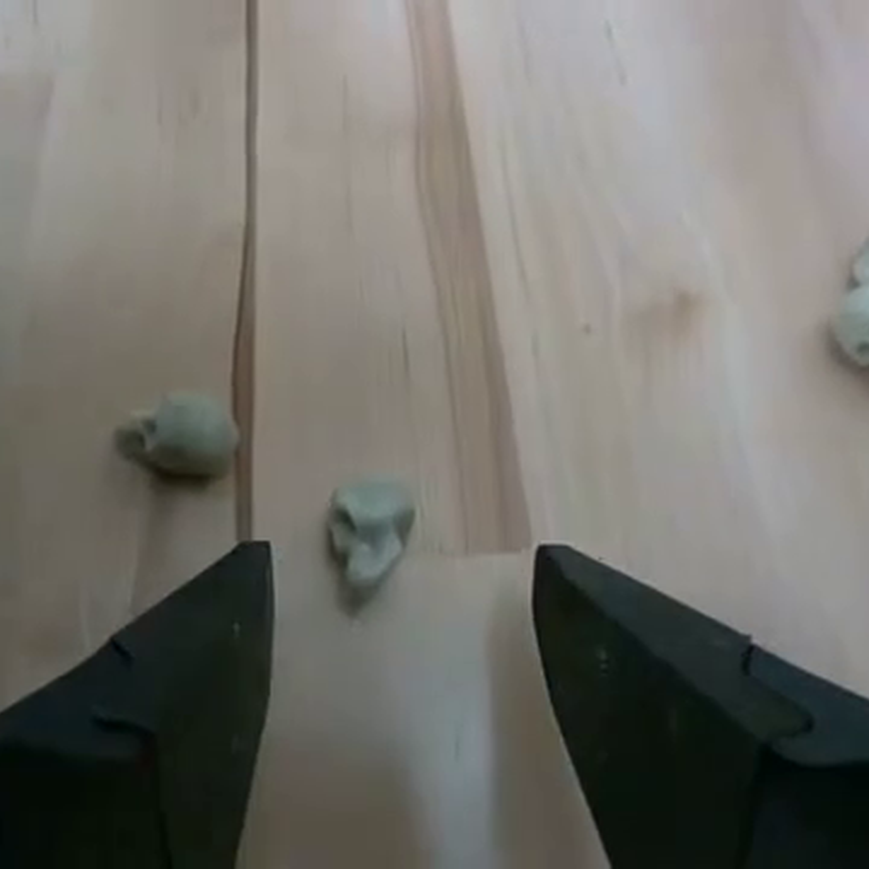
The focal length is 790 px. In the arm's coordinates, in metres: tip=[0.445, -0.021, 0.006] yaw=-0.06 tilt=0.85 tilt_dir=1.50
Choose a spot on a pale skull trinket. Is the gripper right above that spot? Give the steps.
Pale skull trinket: at (372, 532)
Spot straight below the gripper: (402, 597)
Gap right in the picture ≈ -0.005 m
Gap up in the picture ≈ 0.009 m
Picture right, in the arm's axes = (cos(yaw), sin(yaw)) = (cos(-0.06), sin(-0.06)) = (0.998, -0.060)
Picture up, in the arm's axes = (-sin(yaw), cos(yaw)) = (0.060, 0.998)
Move = gap right × picture right + gap up × picture up = -0.005 × (0.998, -0.060) + 0.009 × (0.060, 0.998) = (-0.004, 0.009) m
Goal = tip + move = (0.445, -0.021) + (-0.004, 0.009) = (0.441, -0.012) m
Distance to move = √((-0.004)² + 0.009²) = 0.010 m
Lined up (within 0.02 m)? 0.010 < 0.02, so yes
